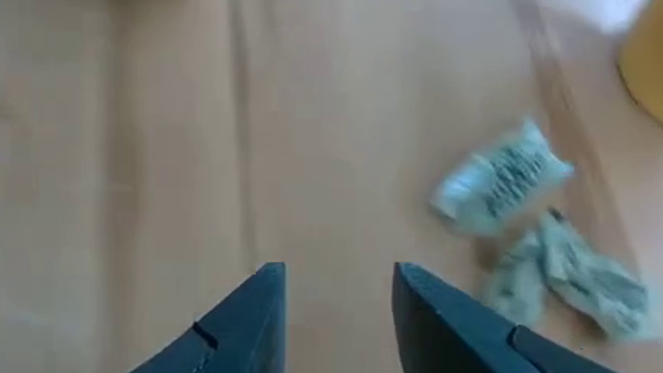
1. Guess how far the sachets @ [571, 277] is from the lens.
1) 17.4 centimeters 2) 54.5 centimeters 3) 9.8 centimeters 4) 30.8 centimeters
1) 17.4 centimeters
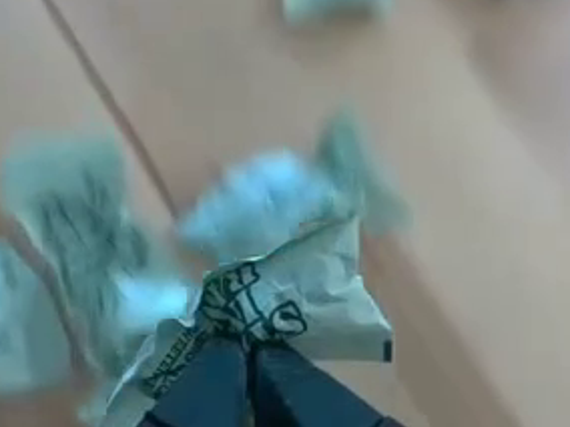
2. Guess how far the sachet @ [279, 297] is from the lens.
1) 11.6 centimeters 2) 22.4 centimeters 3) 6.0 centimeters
1) 11.6 centimeters
